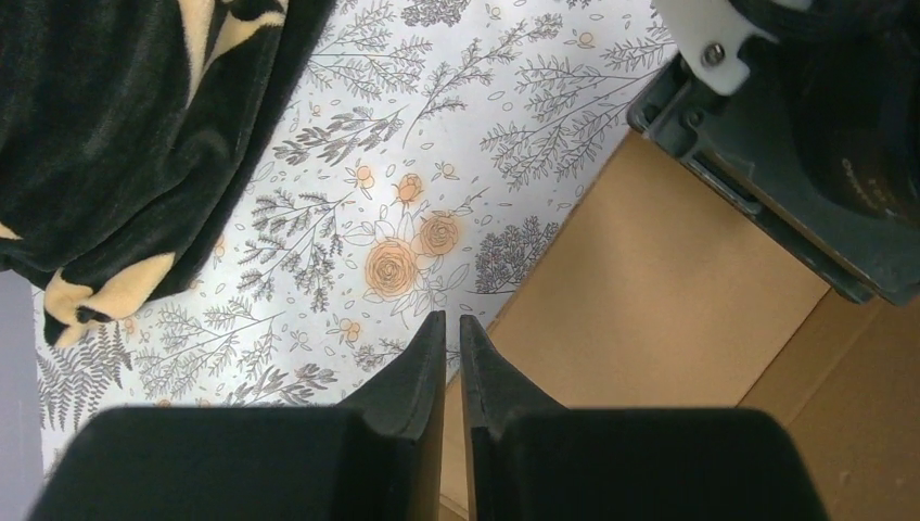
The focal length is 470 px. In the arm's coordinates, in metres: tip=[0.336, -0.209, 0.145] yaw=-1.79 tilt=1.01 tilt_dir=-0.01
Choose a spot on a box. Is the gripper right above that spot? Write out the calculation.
Box: at (665, 314)
Where the gripper would land: (530, 318)
Gap right in the picture ≈ 0.074 m
Gap up in the picture ≈ 0.003 m
Picture right, in the arm's axes = (cos(yaw), sin(yaw)) = (cos(-1.79), sin(-1.79)) = (-0.217, -0.976)
Picture up, in the arm's axes = (-sin(yaw), cos(yaw)) = (0.976, -0.217)
Move = gap right * picture right + gap up * picture up = 0.074 * (-0.217, -0.976) + 0.003 * (0.976, -0.217) = (-0.013, -0.073) m
New position = tip + move = (0.336, -0.209) + (-0.013, -0.073) = (0.323, -0.282) m
Length of the move = sqrt((-0.013)^2 + (-0.073)^2) = 0.074 m
Lined up (within 0.02 m)? 0.074 >= 0.02, so no
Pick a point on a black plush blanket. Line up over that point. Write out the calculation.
Black plush blanket: at (148, 84)
Where the gripper would land: (530, 318)
Gap right in the picture ≈ -0.237 m
Gap up in the picture ≈ 0.152 m
Picture right, in the arm's axes = (cos(yaw), sin(yaw)) = (cos(-1.79), sin(-1.79)) = (-0.217, -0.976)
Picture up, in the arm's axes = (-sin(yaw), cos(yaw)) = (0.976, -0.217)
Move = gap right * picture right + gap up * picture up = -0.237 * (-0.217, -0.976) + 0.152 * (0.976, -0.217) = (0.200, 0.198) m
New position = tip + move = (0.336, -0.209) + (0.200, 0.198) = (0.536, -0.011) m
Length of the move = sqrt(0.200^2 + 0.198^2) = 0.281 m
Lined up before moving (within 0.02 m)? 0.281 >= 0.02, so no
